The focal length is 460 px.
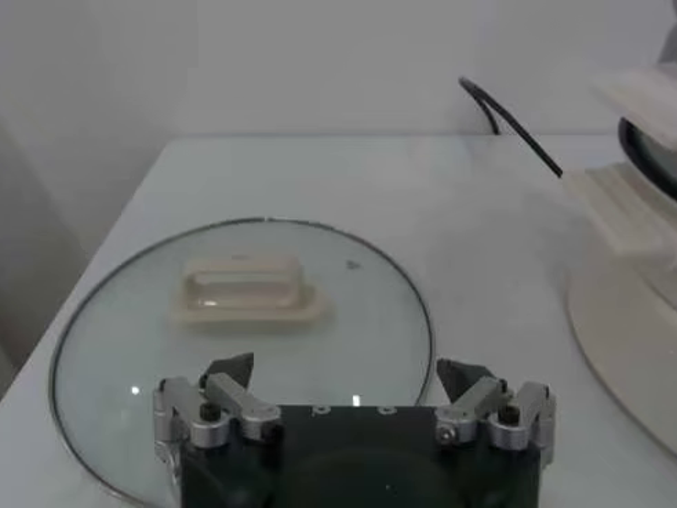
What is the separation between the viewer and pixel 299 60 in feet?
1.81

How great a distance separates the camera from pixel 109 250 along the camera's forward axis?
0.41 m

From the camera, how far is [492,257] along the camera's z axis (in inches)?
16.34

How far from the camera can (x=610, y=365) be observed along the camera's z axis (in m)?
0.29

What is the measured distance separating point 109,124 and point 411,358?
503 mm

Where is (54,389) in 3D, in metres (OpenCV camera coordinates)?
(-0.188, 0.090, 0.291)

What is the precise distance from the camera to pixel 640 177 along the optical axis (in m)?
0.25

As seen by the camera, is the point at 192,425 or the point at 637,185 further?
the point at 637,185

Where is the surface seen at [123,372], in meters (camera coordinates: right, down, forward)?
(-0.148, 0.081, 0.305)

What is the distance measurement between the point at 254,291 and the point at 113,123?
16.18 inches

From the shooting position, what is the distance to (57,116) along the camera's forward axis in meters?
0.57

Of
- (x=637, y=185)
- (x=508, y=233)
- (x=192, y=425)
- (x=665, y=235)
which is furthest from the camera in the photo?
(x=508, y=233)

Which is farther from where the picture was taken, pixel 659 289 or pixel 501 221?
pixel 501 221

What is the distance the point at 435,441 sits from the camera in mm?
143

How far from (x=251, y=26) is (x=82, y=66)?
216 millimetres

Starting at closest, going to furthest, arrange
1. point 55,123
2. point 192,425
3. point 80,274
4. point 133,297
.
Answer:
point 192,425, point 133,297, point 55,123, point 80,274

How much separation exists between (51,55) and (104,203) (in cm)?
20.5

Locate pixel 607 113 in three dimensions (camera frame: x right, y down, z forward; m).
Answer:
(0.365, -0.190, 0.626)

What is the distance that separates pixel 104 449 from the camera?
26.2cm

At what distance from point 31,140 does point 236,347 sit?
0.48m

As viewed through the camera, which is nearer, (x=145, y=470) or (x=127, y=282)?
(x=145, y=470)

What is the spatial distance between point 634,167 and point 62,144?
0.64 meters

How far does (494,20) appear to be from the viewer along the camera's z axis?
0.54 m
